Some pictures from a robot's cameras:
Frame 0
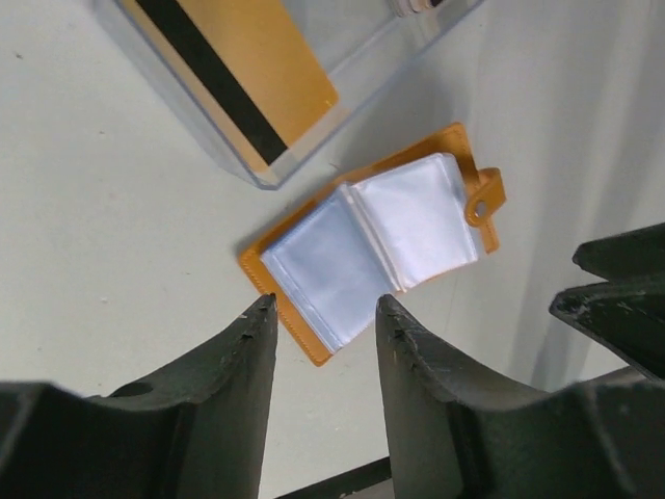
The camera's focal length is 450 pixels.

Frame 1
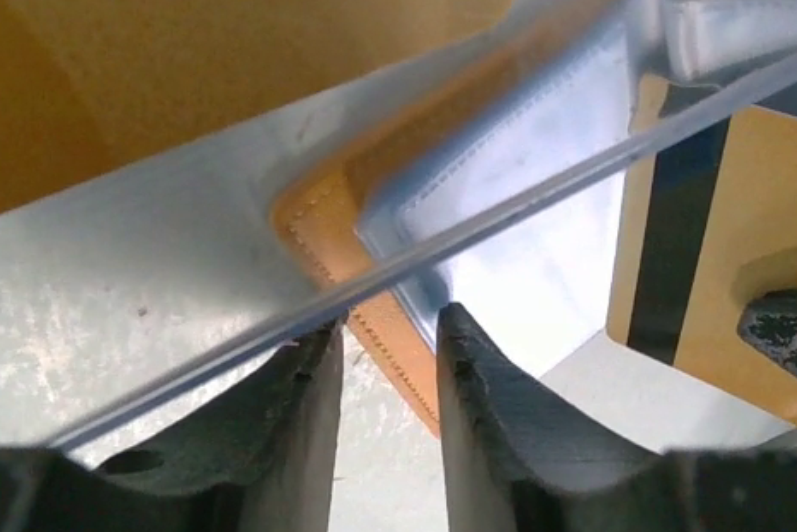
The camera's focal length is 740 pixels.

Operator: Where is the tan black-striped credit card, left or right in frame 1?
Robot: right
